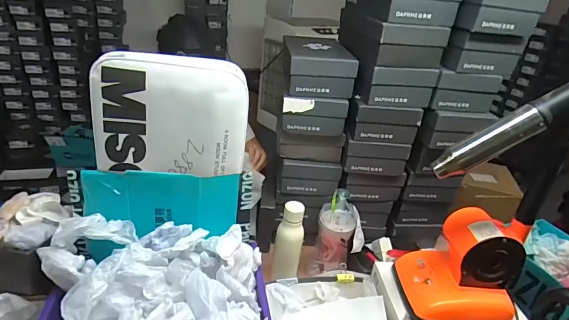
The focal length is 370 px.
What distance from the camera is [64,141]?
2.304 metres

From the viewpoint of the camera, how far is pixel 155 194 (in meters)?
0.764

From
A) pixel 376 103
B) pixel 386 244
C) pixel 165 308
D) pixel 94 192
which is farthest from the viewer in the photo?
pixel 386 244

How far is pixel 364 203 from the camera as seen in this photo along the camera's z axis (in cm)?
104.7

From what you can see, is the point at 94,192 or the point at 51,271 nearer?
the point at 51,271

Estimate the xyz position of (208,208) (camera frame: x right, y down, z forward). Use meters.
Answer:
(-0.159, 0.101, 0.778)

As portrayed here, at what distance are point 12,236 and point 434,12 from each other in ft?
3.079

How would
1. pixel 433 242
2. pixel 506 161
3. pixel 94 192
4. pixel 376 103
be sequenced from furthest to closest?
pixel 506 161
pixel 433 242
pixel 376 103
pixel 94 192

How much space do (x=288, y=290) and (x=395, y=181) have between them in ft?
1.319

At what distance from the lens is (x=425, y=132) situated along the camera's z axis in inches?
36.09

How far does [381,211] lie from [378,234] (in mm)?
74

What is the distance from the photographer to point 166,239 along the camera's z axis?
2.492 feet

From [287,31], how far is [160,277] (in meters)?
1.908

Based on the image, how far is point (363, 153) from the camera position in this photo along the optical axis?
94.1 cm

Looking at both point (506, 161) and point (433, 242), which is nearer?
point (433, 242)

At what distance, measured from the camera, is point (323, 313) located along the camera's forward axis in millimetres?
893

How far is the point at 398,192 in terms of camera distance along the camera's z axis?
3.379 ft

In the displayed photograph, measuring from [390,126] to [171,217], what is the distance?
1.794 ft

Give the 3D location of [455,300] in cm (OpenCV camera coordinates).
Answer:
(34.5, 28.4, 75.5)

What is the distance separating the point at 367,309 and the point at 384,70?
53.5 cm

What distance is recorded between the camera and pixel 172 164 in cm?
73.9

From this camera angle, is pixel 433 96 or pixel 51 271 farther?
pixel 433 96

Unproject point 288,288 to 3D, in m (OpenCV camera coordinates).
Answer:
(0.010, 0.297, 0.865)
